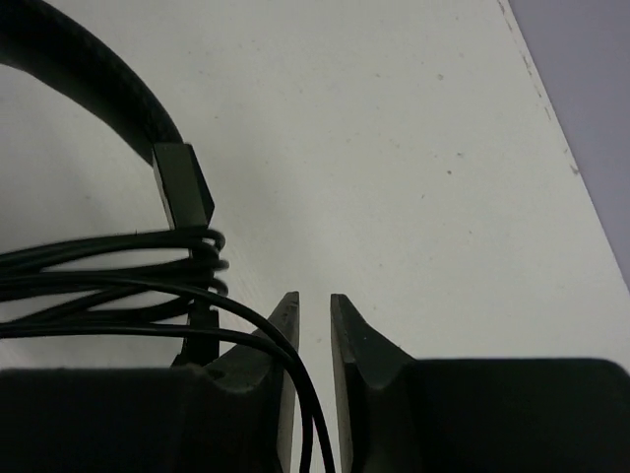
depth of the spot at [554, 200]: 495 millimeters
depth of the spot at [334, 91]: 381 millimeters
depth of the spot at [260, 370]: 76 millimeters
